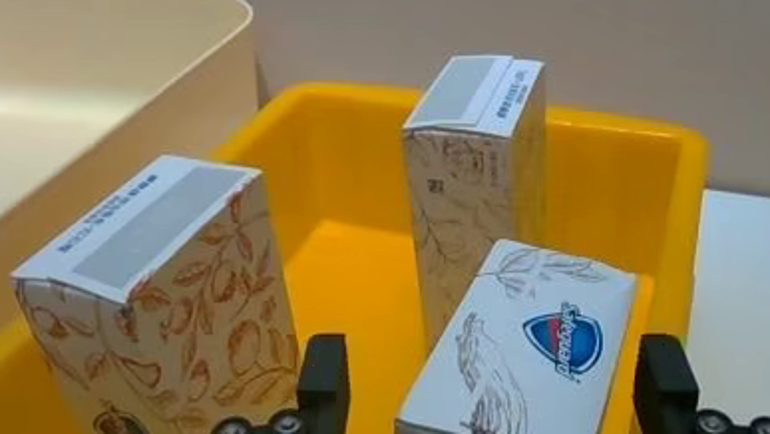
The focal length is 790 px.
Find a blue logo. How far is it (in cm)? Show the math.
Location: (566, 337)
Edges: (547, 315), (592, 363)
Size in pixels = sqrt((592 - 547)**2 + (363 - 315)**2) = 66 px
Physical size ~ 1.4 cm
Depth = focal length * physical size / size in pixels = 790 * 1.4 / 66 = 16.8 cm
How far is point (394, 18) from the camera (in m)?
0.413
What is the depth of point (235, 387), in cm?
22.0
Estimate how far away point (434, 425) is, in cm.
13.9
